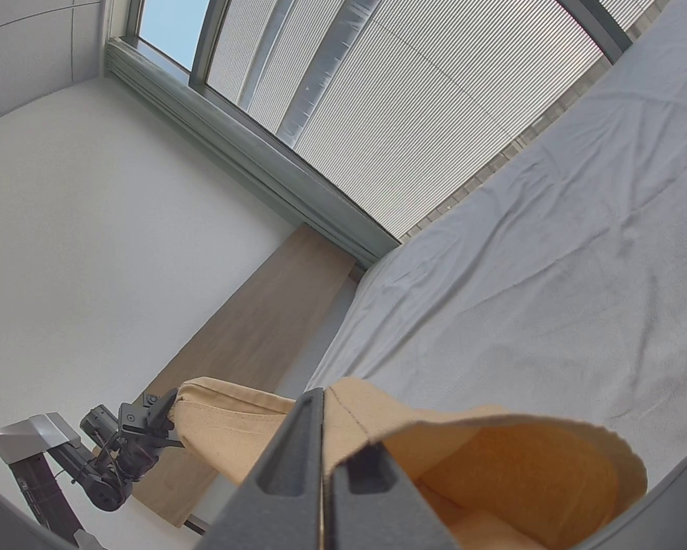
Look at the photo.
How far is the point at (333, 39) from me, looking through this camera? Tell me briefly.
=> 934 millimeters from the camera.
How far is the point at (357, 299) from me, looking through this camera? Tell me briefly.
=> 1336 millimeters from the camera.
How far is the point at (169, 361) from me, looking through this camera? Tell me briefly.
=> 910 millimeters from the camera.
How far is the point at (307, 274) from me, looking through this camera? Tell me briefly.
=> 1379 millimeters from the camera.
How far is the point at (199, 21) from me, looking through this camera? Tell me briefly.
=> 1064 millimeters from the camera.
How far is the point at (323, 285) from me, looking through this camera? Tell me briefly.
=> 1389 millimeters from the camera.
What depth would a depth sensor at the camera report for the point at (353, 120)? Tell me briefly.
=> It's 1166 millimeters away.
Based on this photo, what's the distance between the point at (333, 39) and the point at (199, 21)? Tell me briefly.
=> They're about 980 millimeters apart.
